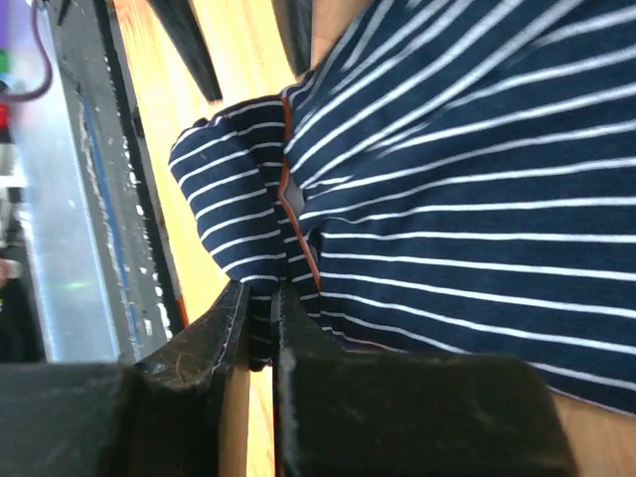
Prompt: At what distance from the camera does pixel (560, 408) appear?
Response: It's roughly 10cm from the lens.

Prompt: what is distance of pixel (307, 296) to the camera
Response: Somewhere near 14cm.

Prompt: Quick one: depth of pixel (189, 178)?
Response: About 15cm from the camera.

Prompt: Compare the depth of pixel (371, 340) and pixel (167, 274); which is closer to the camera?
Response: Going with pixel (371, 340).

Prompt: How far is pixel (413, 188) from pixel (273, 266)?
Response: Around 5cm, point to point.

